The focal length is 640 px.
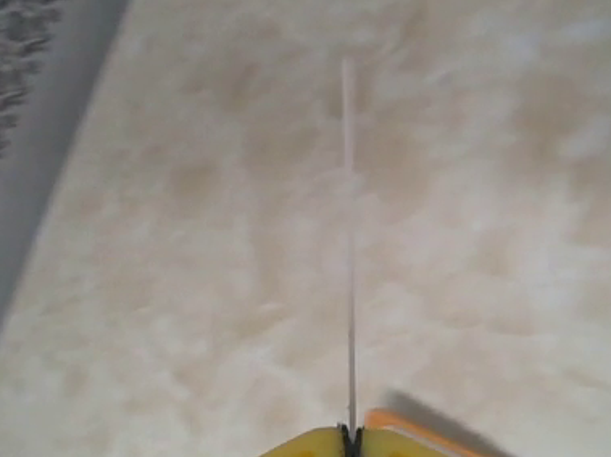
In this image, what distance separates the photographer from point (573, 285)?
254mm

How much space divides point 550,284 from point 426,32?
167mm

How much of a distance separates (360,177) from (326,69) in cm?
8.9

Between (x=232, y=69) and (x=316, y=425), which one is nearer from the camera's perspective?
(x=316, y=425)

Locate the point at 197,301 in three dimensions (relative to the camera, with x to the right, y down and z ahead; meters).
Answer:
(-0.070, 0.048, 0.422)

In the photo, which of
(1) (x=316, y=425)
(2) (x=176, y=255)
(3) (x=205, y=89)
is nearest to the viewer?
(1) (x=316, y=425)

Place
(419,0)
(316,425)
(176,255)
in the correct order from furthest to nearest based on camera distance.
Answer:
(176,255)
(419,0)
(316,425)

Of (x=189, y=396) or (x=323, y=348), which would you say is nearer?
(x=323, y=348)

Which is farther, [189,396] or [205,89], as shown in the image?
[205,89]

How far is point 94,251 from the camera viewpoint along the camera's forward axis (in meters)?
0.537

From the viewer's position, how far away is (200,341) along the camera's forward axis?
0.408m

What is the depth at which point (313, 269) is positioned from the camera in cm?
35.9

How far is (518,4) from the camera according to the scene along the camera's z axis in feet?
1.038

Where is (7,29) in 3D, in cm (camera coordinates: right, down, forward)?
(-29.2, -19.6, 64.1)

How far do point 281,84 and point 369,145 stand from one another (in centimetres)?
10.4

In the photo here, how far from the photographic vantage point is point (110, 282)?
504 millimetres

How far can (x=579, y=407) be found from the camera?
238 mm

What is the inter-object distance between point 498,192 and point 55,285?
16.36 inches

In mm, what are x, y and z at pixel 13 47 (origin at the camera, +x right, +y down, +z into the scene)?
(-289, -180, 647)

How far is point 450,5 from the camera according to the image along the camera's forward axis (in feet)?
1.141

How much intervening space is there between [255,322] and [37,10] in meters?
0.461

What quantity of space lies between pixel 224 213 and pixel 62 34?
36.9 cm

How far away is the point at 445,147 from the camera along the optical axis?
32.1 cm
